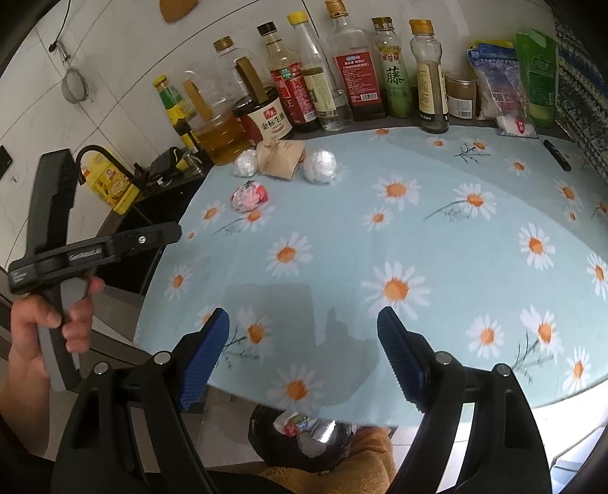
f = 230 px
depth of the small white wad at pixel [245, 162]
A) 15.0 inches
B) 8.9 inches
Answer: A)
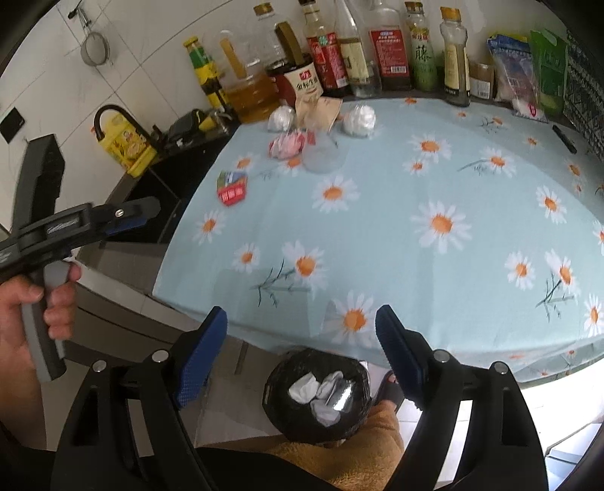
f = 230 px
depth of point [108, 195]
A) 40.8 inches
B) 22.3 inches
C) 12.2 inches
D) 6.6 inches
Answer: B)
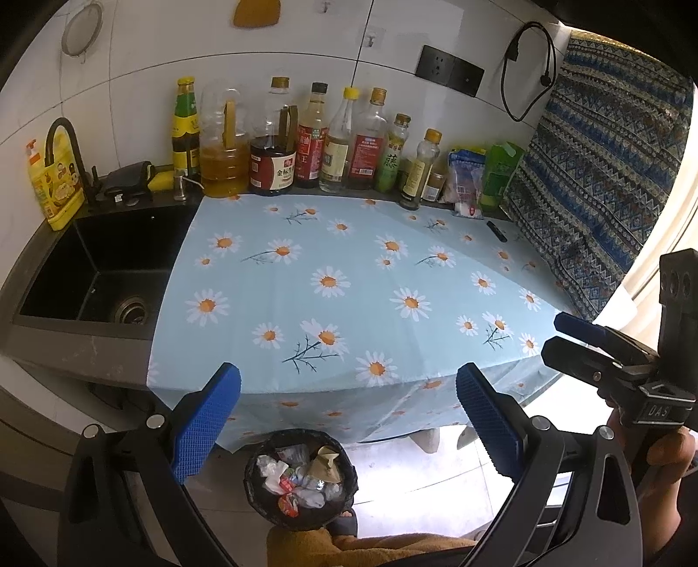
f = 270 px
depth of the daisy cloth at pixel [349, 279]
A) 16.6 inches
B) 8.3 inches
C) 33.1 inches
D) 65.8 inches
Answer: A)
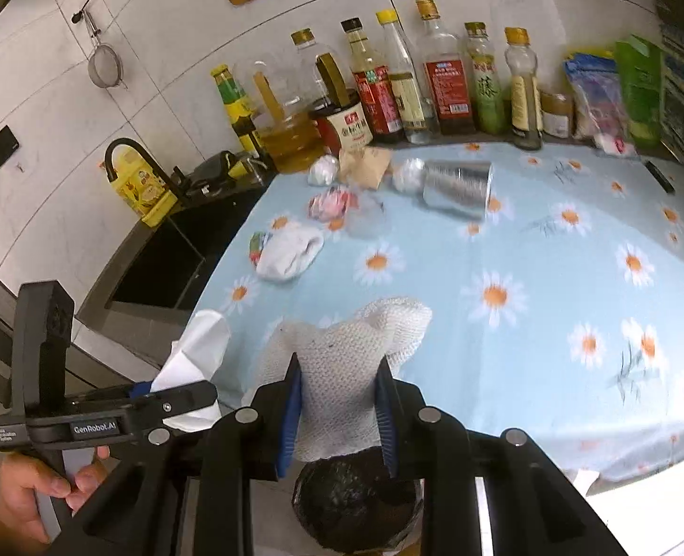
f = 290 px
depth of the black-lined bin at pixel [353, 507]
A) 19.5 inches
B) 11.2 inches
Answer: A)
